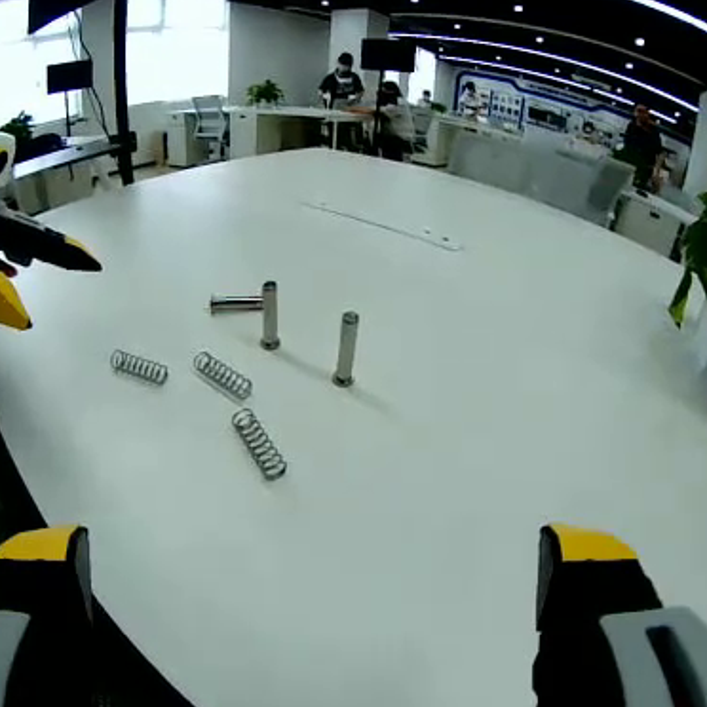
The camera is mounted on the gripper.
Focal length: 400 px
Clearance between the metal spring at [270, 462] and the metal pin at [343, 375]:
8 cm
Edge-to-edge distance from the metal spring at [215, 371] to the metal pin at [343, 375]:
6 cm
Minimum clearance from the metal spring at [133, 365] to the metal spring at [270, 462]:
7 cm
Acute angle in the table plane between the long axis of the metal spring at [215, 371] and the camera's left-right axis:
33°
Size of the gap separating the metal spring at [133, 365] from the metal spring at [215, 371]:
2 cm
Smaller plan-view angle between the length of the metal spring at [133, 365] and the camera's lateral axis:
13°
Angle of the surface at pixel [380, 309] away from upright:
90°
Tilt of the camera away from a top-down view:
53°
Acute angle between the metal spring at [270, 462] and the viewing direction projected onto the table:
41°
